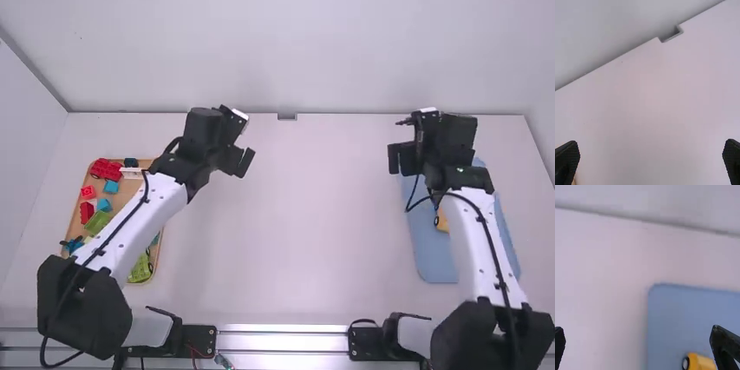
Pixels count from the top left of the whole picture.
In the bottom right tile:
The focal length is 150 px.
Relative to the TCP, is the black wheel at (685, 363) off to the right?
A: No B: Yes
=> B: Yes
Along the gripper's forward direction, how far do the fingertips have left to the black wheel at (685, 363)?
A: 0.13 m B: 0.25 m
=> A: 0.13 m
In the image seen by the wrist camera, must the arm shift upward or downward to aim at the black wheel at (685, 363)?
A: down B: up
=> A: down
